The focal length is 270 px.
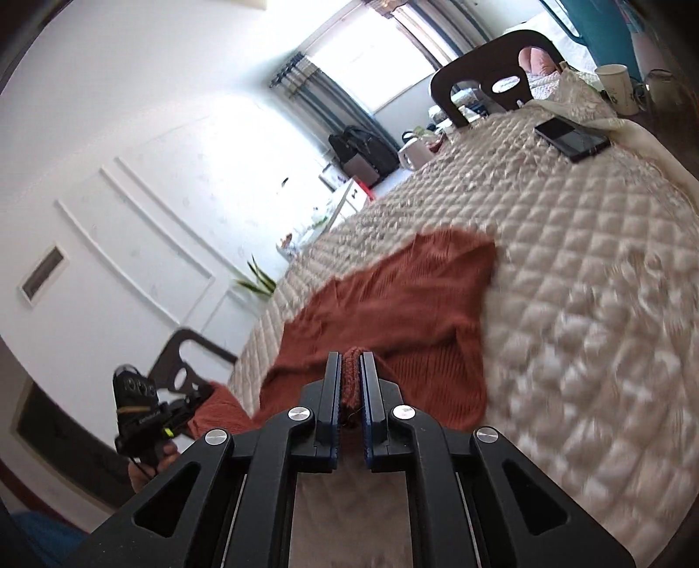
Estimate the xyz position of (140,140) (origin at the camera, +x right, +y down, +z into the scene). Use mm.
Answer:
(-1698, -1242, 1430)

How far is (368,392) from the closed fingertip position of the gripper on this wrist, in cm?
3.7

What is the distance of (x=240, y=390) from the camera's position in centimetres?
46.2

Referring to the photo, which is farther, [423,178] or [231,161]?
[231,161]

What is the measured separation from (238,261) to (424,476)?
6.646 ft

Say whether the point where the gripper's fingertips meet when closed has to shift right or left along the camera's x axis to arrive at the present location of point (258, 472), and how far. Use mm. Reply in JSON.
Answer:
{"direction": "left", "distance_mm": 24}

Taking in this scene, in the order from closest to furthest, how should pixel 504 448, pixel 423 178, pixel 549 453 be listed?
1. pixel 504 448
2. pixel 549 453
3. pixel 423 178

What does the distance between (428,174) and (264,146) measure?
108.61 inches

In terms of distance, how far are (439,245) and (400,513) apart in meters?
0.274

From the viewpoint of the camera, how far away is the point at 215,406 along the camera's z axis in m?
0.236

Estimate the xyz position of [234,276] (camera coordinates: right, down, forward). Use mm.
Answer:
(-813, -114, 1810)

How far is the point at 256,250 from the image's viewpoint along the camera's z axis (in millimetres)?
2030

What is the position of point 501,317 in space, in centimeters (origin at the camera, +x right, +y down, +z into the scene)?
(12.4, 2.1, 19.0)

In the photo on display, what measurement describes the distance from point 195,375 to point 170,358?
0.112 metres

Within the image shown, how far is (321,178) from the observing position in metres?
3.188

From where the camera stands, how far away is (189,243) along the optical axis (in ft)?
5.309

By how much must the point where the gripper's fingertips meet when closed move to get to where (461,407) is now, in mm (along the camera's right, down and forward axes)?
(75, 42, 28)

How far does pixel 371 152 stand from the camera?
136.92 inches

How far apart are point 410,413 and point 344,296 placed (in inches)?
12.67

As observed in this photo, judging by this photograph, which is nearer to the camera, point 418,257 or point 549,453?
point 549,453

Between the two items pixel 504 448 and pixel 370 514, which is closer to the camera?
pixel 504 448

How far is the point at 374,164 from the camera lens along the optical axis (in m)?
3.580

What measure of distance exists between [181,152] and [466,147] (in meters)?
2.301

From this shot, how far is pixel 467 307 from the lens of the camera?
8.23 inches

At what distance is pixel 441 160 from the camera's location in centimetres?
50.0

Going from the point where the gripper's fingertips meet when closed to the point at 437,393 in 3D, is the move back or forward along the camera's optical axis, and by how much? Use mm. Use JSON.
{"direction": "forward", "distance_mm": 52}

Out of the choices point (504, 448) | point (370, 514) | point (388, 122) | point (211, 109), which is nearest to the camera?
point (504, 448)
